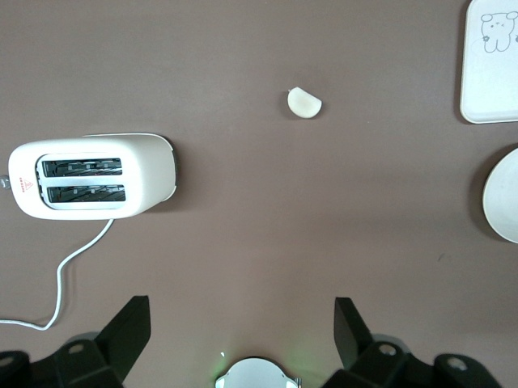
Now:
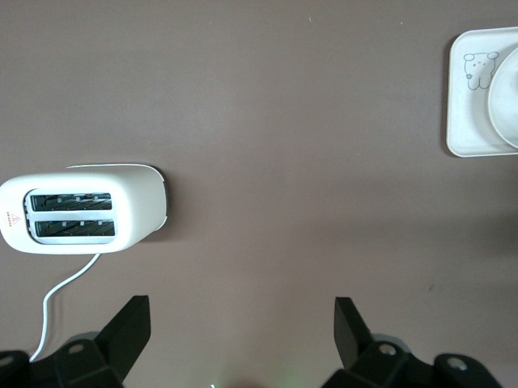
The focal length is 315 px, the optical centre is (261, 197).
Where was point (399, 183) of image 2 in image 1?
[410, 151]
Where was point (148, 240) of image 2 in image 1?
[158, 210]
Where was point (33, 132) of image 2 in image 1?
[42, 102]
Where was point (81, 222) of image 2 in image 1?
[92, 190]
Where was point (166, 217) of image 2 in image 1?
[175, 187]
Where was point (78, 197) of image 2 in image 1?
[88, 165]
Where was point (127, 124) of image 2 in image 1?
[135, 93]
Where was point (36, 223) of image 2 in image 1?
[48, 189]
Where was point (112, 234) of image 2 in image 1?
[123, 199]
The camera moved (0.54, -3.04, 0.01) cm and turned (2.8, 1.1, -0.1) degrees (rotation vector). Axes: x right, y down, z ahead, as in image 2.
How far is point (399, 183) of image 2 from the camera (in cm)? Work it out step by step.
Same point in image 1: (410, 151)
Lens distortion: small
Without the rotation = (410, 151) rotated by (-2.8, -1.1, 0.1) degrees = (402, 167)
Shift in y = 167 − 183 = -16 px
Pixels from centre = 167 − 197 = -30 px
Depth = (focal length × move down − pixels from centre × move ahead) ÷ shift = (315 × (-3.04) − (-30) × 0.01) ÷ (-16) = (-957.6 − (-0.3)) ÷ (-16) = -957.3 ÷ (-16) = 59.8 cm
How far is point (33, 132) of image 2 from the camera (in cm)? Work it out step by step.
Same point in image 1: (42, 102)
Lens distortion: small
Without the rotation = (42, 102) rotated by (-2.8, -1.1, 0.1) degrees = (36, 117)
Shift in y = 117 − 132 = -15 px
Pixels from centre = 117 − 197 = -80 px
Depth = (focal length × move down − pixels from centre × move ahead) ÷ shift = (315 × (-3.04) − (-80) × 0.01) ÷ (-15) = (-957.6 − (-0.8)) ÷ (-15) = -956.8 ÷ (-15) = 63.8 cm
